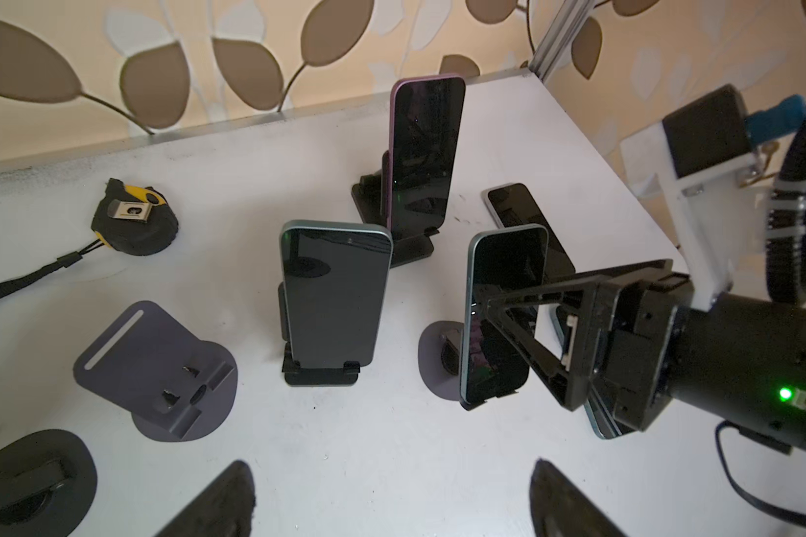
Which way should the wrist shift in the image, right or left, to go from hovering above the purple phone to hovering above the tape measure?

left

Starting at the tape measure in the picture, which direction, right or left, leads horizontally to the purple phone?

right

